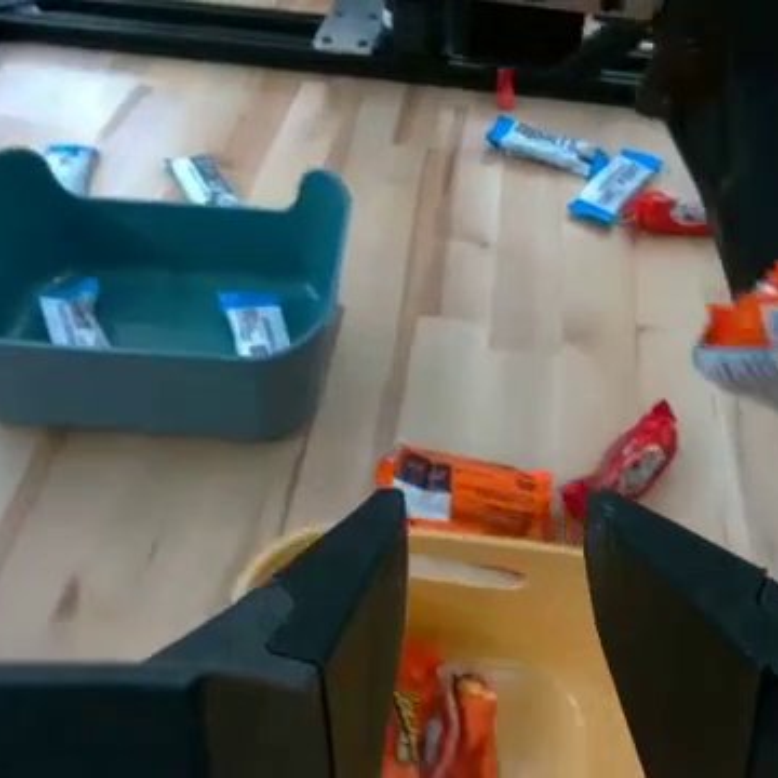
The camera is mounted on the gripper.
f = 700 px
Does the red candy @ x=636, y=457 appear on the left or right relative to the tool tip?

Right

Check the distance from my fingertips to the yellow basket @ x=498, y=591.

About 15.5 cm

What distance is the red candy @ x=636, y=457 from the camera at?

About 33.5 cm

